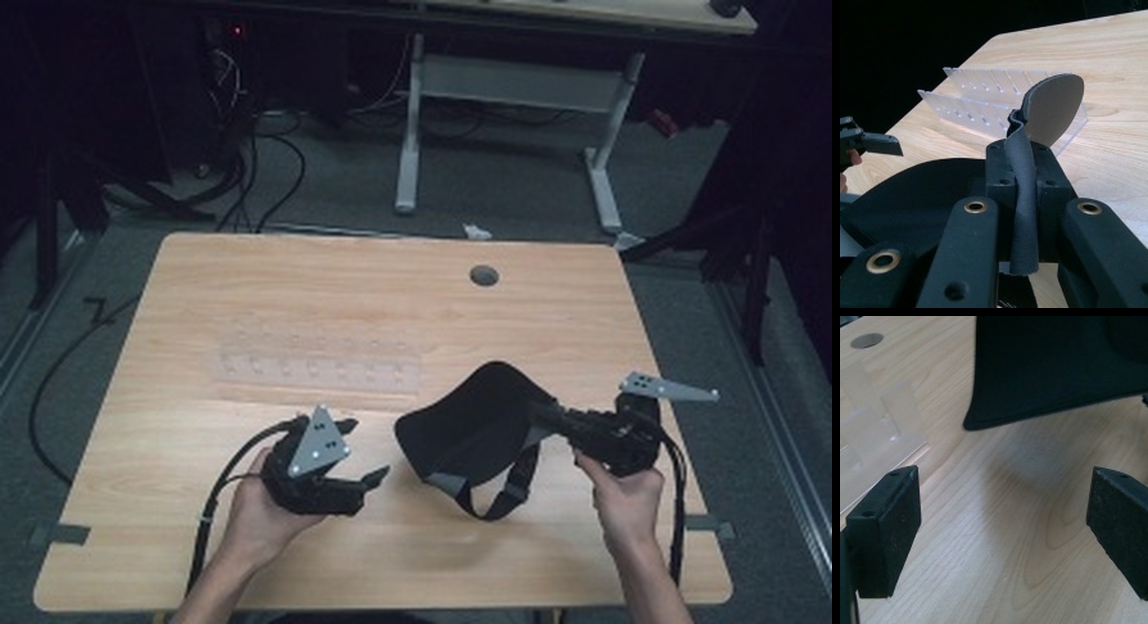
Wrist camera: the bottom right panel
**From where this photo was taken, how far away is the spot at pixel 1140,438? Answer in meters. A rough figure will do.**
0.37 meters

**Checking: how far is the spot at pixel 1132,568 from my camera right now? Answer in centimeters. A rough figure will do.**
9 centimeters

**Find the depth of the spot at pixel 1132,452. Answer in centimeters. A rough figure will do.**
36 centimeters

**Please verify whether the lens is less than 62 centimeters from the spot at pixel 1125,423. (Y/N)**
Y

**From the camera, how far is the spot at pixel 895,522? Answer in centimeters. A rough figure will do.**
8 centimeters

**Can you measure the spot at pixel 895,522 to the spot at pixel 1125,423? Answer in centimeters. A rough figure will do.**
39 centimeters

